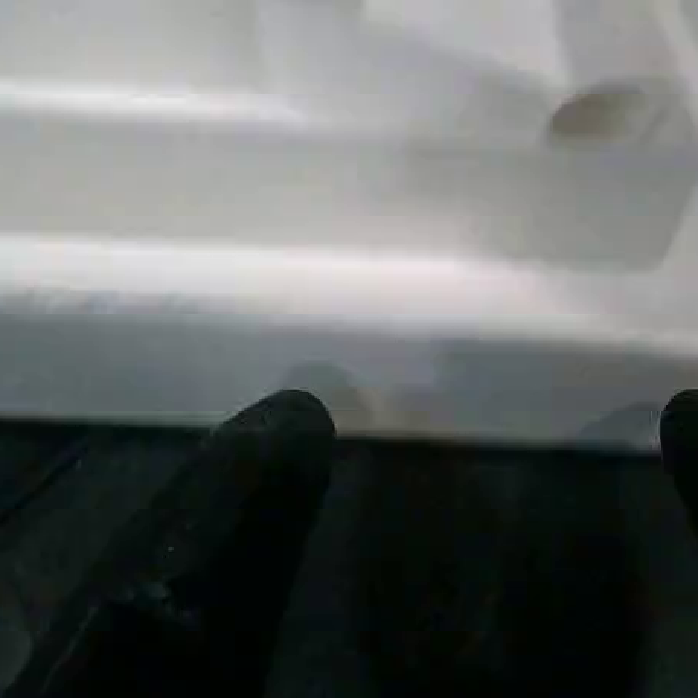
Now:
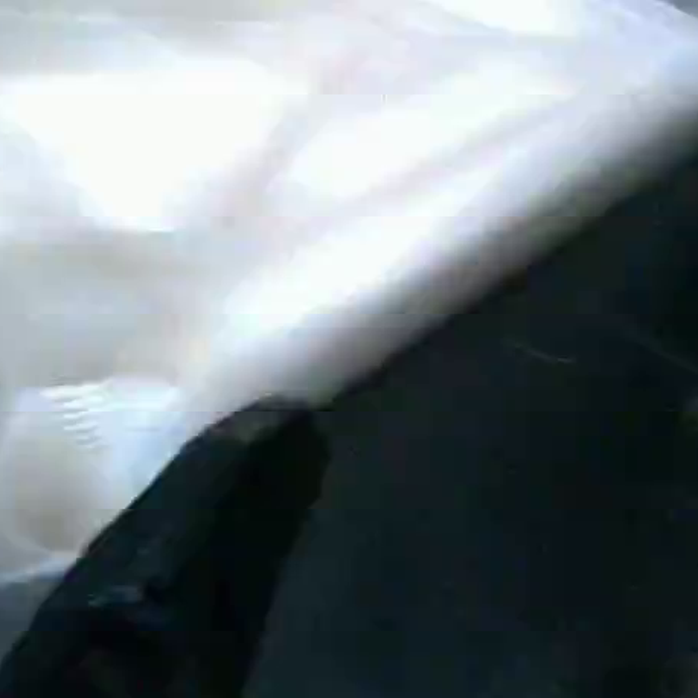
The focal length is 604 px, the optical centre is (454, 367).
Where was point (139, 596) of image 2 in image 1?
on the gripper
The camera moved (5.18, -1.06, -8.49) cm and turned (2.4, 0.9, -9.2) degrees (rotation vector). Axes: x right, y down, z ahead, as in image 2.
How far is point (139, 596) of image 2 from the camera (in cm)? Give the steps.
Same point in image 1: it moves with the camera, so can't triangulate
Depth ≈ 5.7 cm
